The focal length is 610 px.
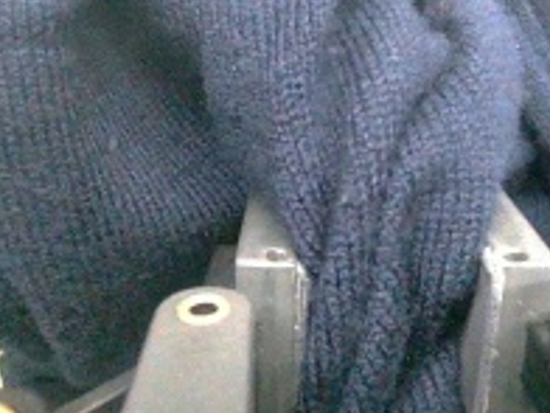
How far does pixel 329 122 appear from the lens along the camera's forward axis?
0.086 meters

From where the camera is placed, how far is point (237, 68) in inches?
3.40

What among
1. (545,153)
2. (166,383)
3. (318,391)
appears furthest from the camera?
(545,153)

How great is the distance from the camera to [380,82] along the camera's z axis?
0.084 m

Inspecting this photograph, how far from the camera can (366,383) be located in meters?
0.081

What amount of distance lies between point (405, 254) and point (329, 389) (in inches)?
0.81

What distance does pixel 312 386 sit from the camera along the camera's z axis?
82 mm

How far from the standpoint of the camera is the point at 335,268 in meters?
0.081

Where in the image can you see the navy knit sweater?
(133, 96)

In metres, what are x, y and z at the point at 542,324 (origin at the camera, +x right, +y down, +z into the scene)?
(0.033, 0.015, 0.074)

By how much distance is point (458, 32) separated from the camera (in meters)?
0.091

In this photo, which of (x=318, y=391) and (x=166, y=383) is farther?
(x=318, y=391)

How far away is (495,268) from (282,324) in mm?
28

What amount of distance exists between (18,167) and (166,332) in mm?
37

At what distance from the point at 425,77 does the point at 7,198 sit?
0.207 ft

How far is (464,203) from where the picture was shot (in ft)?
0.267

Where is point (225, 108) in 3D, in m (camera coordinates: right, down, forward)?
(-0.007, -0.014, 0.090)
